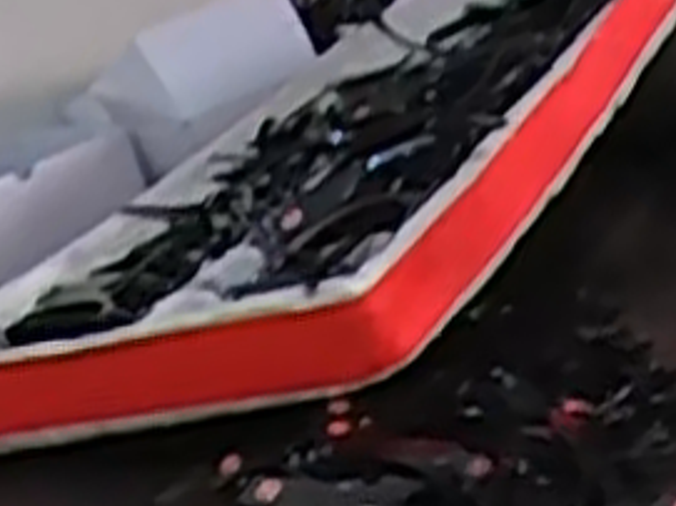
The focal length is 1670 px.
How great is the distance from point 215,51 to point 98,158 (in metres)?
0.133

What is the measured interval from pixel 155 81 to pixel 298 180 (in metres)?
0.269

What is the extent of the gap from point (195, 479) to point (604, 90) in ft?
1.246

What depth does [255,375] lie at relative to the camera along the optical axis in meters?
0.829

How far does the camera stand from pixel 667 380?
81.1 centimetres

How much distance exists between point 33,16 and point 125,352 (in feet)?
1.829

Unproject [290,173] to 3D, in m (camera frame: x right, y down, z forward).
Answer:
(-0.030, -0.051, 1.076)

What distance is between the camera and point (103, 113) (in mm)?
1377

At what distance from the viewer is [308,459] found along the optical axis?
30.32 inches

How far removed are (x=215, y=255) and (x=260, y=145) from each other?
0.759 ft

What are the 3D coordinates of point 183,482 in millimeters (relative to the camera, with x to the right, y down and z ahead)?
(-80, 119, 865)

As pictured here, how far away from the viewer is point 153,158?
4.423ft

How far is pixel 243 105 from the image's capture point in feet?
4.221

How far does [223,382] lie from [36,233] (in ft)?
1.581

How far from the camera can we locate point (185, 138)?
131.7 cm

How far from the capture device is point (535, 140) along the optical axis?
0.959 meters

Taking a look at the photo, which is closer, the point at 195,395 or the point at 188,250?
the point at 195,395

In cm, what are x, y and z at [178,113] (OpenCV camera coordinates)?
(-12.1, -10.6, 129.6)

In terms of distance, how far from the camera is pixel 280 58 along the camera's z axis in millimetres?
1340

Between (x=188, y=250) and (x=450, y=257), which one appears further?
(x=188, y=250)
